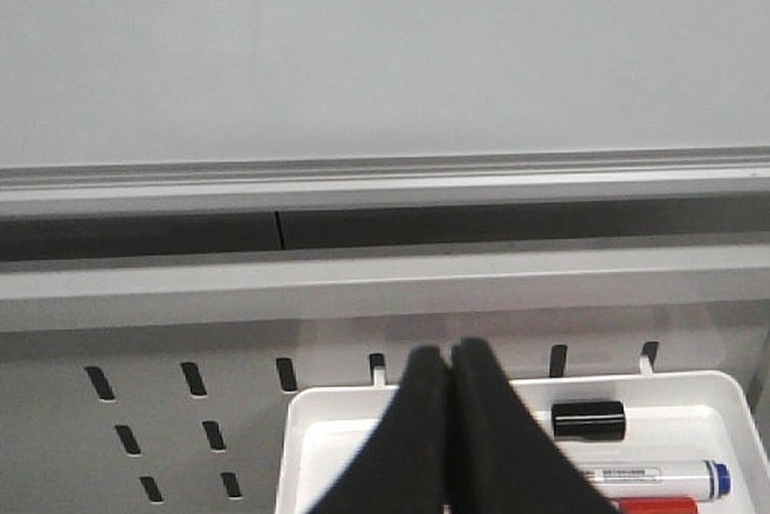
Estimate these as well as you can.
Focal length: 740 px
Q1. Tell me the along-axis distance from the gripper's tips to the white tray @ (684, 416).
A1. 17.8 centimeters in the pointing direction.

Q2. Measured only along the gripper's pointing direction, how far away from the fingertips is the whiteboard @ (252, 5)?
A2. 12.0 centimeters along the approach axis.

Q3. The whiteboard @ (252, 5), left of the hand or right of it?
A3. Pretty sure it's left.

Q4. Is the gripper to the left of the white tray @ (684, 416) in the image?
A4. yes

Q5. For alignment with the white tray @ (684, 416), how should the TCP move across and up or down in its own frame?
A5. You'd move 10.5 centimeters right and 13.8 centimeters down.

